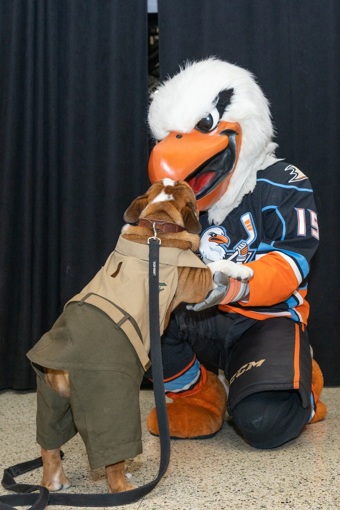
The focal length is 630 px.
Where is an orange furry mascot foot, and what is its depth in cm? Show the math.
Location: (196, 412)
Opposite edges: (153, 433), (226, 394)
Apparent size = √((226 - 153)² + (433 - 394)²) = 83 px
Physical size ≈ 27.5 cm
Distance = focal length × physical size / apparent size = 630 × 27.5 / 83 = 208.7 cm
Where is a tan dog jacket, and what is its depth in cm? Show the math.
Location: (124, 295)
Opposite edges: (41, 364), (189, 250)
Apparent size = √((189 - 41)² + (364 - 250)²) = 187 px
Physical size ≈ 50.9 cm
Distance = focal length × physical size / apparent size = 630 × 50.9 / 187 = 171.5 cm
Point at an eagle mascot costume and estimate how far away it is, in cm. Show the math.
Location: (251, 238)
Opposite edges: (214, 58), (257, 446)
Apparent size = √((257 - 214)² + (446 - 58)²) = 390 px
Physical size ≈ 127.9 cm
Distance = focal length × physical size / apparent size = 630 × 127.9 / 390 = 206.6 cm
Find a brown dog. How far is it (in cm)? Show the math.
Location: (188, 288)
Opposite edges: (66, 487), (186, 184)
Apparent size = √((186 - 66)² + (487 - 184)²) = 326 px
Physical size ≈ 92.6 cm
Distance = focal length × physical size / apparent size = 630 × 92.6 / 326 = 179.0 cm
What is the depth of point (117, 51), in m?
2.62
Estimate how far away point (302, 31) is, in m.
2.60
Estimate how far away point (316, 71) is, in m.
2.61
